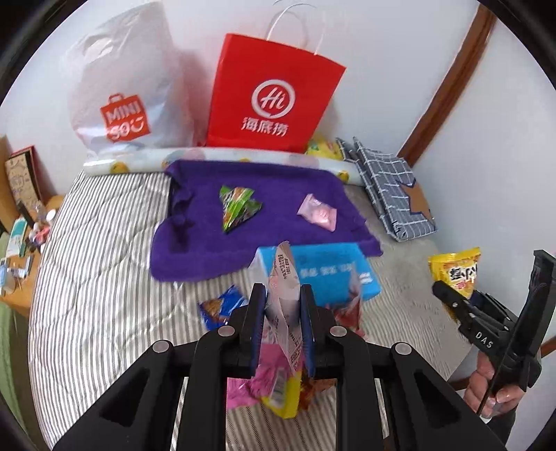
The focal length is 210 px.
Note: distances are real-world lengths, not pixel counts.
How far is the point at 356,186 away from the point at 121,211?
542 millimetres

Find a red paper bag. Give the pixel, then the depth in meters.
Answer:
(271,101), 0.359 meters

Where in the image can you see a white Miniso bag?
(121, 97)

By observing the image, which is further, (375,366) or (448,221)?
(448,221)

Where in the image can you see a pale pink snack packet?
[285,277]

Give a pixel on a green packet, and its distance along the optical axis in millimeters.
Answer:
(238,206), 294 millimeters

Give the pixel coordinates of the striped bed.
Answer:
[97,277]

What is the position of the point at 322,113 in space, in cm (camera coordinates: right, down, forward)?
(8.6, -26.4, 39.9)

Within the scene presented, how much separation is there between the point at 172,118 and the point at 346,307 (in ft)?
1.34

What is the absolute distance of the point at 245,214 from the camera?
320 mm

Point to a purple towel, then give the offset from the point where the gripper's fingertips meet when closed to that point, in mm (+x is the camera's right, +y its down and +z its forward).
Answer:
[271, 194], offset (-20, -115, 269)

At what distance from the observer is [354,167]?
1.698 ft

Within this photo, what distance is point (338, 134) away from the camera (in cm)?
58.8

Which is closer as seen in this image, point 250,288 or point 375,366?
point 375,366

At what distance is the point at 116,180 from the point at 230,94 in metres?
0.27

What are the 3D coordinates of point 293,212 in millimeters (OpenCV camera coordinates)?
(20, -43, 385)

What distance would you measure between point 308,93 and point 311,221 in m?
0.26

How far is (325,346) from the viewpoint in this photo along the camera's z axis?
70 millimetres

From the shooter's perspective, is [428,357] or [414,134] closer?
[428,357]

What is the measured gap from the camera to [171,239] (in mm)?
237

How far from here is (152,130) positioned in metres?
0.30

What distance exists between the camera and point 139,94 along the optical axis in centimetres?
23.1

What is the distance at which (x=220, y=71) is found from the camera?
0.28 meters
